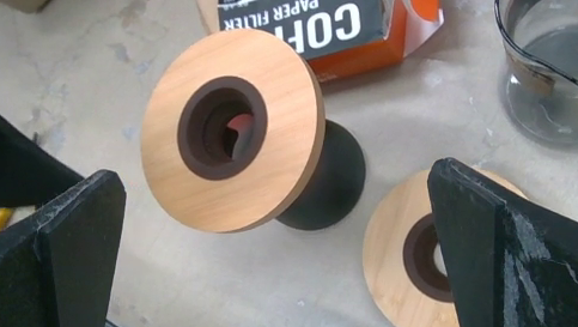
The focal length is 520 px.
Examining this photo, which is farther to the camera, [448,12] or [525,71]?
[448,12]

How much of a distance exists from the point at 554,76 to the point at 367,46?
5.54 inches

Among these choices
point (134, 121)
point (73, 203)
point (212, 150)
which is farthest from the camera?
point (134, 121)

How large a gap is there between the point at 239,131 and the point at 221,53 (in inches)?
1.91

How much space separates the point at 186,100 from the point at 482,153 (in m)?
0.214

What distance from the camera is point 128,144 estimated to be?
21.16 inches

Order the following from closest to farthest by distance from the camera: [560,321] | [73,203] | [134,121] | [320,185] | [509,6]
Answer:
1. [560,321]
2. [73,203]
3. [509,6]
4. [320,185]
5. [134,121]

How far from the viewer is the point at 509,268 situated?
98 millimetres

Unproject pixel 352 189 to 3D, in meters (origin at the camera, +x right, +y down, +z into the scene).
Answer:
(0.048, 0.021, 0.403)

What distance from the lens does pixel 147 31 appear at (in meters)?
0.552

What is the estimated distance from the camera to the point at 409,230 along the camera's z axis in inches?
14.31

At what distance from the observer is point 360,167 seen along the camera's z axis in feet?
1.340

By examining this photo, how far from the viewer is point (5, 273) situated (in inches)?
3.35

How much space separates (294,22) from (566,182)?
0.223m

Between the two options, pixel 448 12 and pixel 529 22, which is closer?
pixel 529 22

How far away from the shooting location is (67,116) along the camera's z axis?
0.582 meters

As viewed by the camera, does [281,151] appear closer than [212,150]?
Yes

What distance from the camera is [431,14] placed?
369mm

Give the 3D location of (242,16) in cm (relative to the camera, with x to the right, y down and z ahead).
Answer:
(-3.8, -11.8, 42.1)

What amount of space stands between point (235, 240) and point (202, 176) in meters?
0.173

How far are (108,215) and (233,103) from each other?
7.29 inches

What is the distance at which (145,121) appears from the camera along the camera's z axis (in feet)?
1.079

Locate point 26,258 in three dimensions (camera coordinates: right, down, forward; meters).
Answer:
(-0.049, 0.018, 0.094)
